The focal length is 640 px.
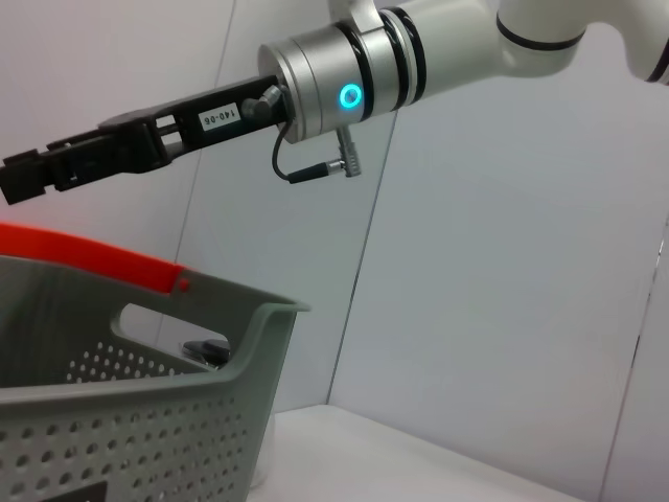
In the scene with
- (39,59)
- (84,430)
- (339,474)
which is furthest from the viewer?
(339,474)

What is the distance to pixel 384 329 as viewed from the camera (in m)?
0.946

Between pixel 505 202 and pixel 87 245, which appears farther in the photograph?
pixel 505 202

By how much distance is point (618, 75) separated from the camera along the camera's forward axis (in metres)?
0.836

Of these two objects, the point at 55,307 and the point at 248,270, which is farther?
the point at 248,270

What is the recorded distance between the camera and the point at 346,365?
96.7 cm

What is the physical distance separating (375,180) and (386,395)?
320 millimetres

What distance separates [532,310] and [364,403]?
28.0cm

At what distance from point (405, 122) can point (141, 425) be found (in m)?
0.755

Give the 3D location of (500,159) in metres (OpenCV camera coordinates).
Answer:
(0.240, -0.134, 0.891)

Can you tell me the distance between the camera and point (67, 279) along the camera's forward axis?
49.6cm

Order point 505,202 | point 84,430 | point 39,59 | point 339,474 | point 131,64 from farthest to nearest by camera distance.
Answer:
1. point 505,202
2. point 339,474
3. point 131,64
4. point 39,59
5. point 84,430

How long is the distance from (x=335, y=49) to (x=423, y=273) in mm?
582

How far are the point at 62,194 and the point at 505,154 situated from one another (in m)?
0.599

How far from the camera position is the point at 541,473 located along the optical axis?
841 millimetres

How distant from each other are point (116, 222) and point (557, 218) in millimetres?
572

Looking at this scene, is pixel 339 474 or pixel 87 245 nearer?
pixel 87 245

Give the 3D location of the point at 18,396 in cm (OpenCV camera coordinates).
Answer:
(-10.5, 4.8, 21.7)

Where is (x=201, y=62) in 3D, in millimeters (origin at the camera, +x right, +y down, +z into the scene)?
(-121, -184, 611)

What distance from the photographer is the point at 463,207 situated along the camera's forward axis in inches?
35.76

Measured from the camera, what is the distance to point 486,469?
835 millimetres

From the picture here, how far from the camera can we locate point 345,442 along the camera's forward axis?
0.801 metres

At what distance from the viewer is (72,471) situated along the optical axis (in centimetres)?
25.1
